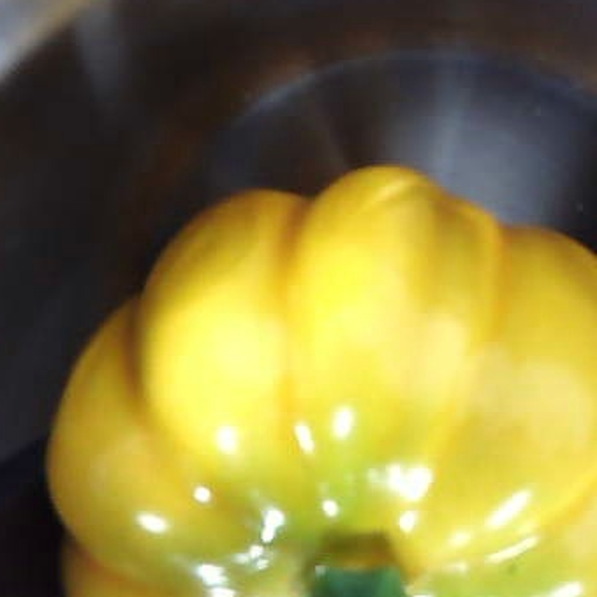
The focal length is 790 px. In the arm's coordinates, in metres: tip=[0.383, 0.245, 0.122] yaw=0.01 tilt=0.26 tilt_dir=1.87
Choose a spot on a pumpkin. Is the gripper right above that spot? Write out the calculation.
Pumpkin: pixel (363, 418)
Going straight down, the gripper lands at: (363, 431)
Error right in the picture ≈ 0.002 m
Error up in the picture ≈ 0.019 m
Picture right, in the arm's axes = (cos(yaw), sin(yaw)) = (cos(0.01), sin(0.01)) = (1.000, 0.010)
Picture up, in the arm's axes = (-sin(yaw), cos(yaw)) = (-0.010, 1.000)
Move = error right × picture right + error up × picture up = 0.002 × (1.000, 0.010) + 0.019 × (-0.010, 1.000) = (0.002, 0.019) m
Goal = tip + move = (0.383, 0.245) + (0.002, 0.019) = (0.385, 0.264) m
Distance to move = √(0.002² + 0.019²) = 0.019 m
Lined up (within 0.02 m)? 0.019 < 0.02, so yes
